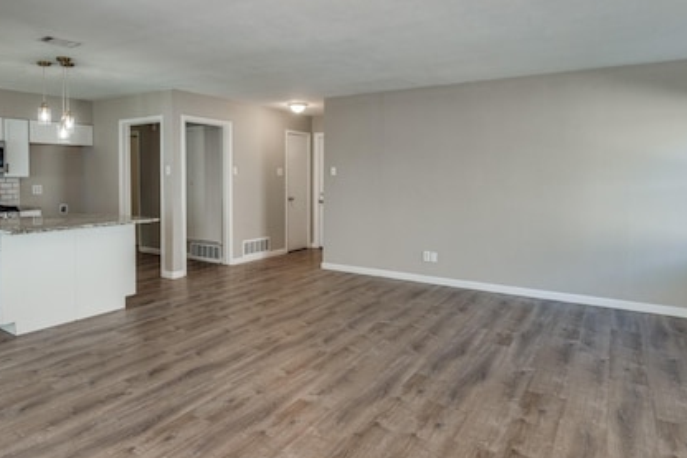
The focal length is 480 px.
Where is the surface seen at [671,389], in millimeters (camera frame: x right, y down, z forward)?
(2087, 1013, 3354)

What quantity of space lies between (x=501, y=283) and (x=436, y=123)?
2054 mm

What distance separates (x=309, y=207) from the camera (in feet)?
28.7

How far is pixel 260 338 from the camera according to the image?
4013mm

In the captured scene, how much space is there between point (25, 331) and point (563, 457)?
13.2ft

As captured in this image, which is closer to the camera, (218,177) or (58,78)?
(58,78)

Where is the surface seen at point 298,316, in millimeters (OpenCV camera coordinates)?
(-454, 824, 4633)

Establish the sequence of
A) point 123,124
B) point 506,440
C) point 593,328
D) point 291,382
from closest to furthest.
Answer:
1. point 506,440
2. point 291,382
3. point 593,328
4. point 123,124

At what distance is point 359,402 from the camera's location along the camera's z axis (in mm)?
2993

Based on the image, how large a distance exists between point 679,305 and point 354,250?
3.58m

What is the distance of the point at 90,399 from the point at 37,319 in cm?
162

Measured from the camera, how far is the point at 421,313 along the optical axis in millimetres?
4866

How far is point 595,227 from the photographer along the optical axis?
525 centimetres

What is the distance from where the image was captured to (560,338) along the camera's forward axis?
14.0 feet

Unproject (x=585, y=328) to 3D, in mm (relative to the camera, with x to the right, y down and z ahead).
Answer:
(2141, 868, 4566)

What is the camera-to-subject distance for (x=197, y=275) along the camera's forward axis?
6333 mm

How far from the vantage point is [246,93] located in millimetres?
6217

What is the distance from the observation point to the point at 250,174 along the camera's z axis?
7281 millimetres

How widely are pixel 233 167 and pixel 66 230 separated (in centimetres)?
308

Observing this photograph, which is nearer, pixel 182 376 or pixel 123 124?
pixel 182 376

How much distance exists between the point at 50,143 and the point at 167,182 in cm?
191

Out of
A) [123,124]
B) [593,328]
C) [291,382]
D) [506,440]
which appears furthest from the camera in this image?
[123,124]

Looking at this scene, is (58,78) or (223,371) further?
(58,78)
